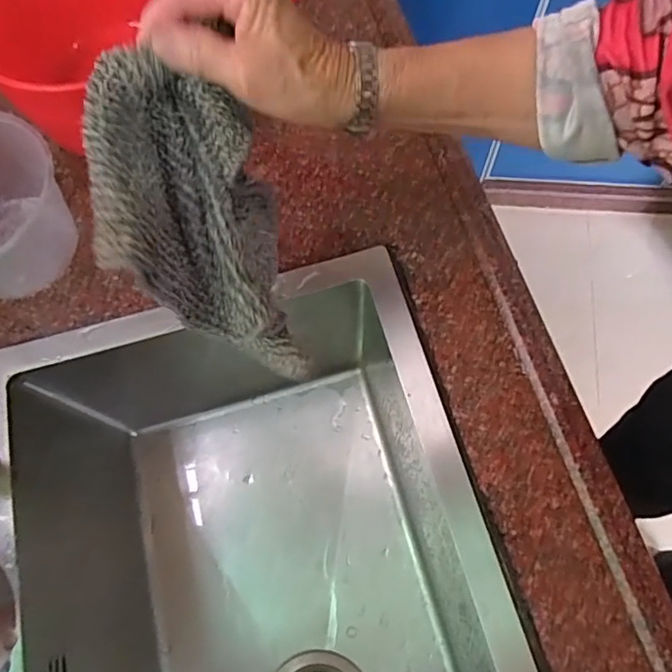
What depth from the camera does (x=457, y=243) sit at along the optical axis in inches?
17.62

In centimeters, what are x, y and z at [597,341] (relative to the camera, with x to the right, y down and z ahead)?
(63.9, 1.3, 130.6)

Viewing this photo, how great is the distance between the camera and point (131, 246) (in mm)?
287

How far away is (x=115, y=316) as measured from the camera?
442mm

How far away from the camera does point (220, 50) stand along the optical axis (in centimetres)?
28.7

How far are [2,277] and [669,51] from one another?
1.604 ft

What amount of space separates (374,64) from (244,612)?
0.509m

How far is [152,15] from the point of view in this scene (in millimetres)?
286

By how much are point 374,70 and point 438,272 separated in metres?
0.184

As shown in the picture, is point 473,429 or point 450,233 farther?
point 450,233

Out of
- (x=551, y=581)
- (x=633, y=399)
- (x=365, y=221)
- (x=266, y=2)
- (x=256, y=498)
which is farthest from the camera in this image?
(x=633, y=399)

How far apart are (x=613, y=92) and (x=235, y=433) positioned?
18.73 inches

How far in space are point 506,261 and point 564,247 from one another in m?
0.934

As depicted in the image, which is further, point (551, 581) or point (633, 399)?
point (633, 399)

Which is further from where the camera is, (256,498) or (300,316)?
(256,498)

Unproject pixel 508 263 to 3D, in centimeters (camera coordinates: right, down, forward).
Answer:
(14.3, -6.0, 44.1)

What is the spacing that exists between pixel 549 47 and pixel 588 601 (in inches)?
13.41

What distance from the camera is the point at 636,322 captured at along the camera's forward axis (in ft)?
4.186

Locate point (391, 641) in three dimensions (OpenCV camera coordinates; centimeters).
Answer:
(5.4, 30.0, 52.5)

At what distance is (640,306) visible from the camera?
126.8 cm

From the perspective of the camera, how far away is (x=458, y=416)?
1.315 feet

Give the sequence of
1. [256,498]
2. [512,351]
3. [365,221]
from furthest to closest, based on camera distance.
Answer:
[256,498]
[365,221]
[512,351]

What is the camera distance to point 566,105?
0.968ft
